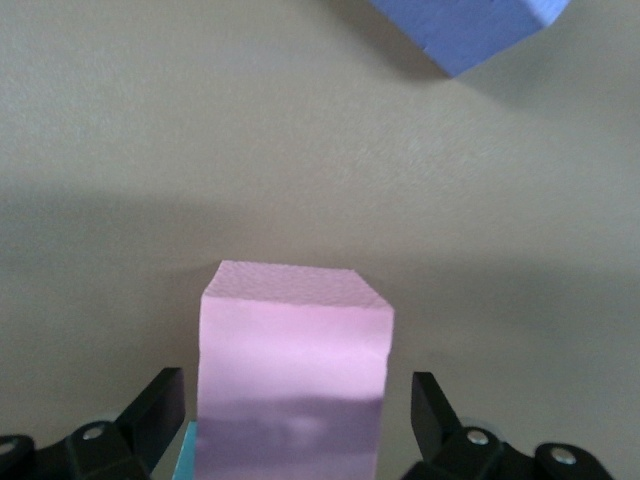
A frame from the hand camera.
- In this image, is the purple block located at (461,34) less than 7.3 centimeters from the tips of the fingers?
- no
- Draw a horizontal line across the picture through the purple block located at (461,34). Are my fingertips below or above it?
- below
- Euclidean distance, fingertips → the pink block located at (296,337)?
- 6.6 centimeters
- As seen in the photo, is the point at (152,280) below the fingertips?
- no
